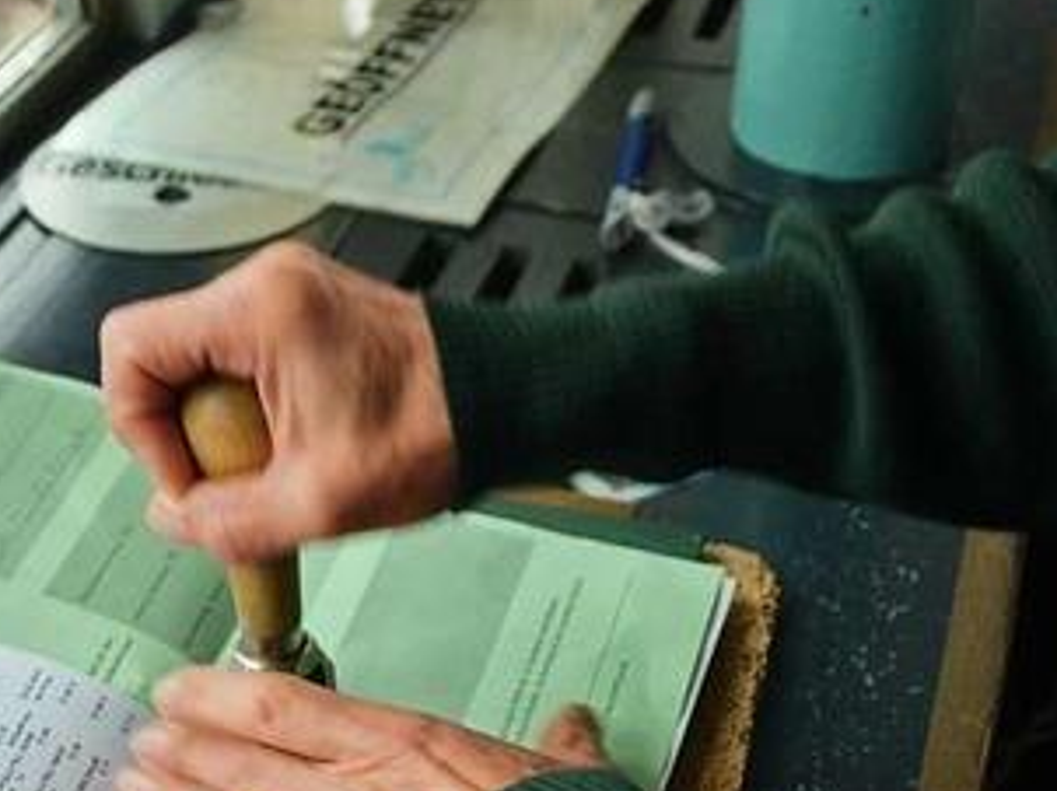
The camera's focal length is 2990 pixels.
Q: To pick up the blue pen, how wide is it across? A rough figure will do.
A: 1 centimetre
Q: Is the blue pen or the green customs form at pixel (113, 610) the nearer one?
A: the green customs form
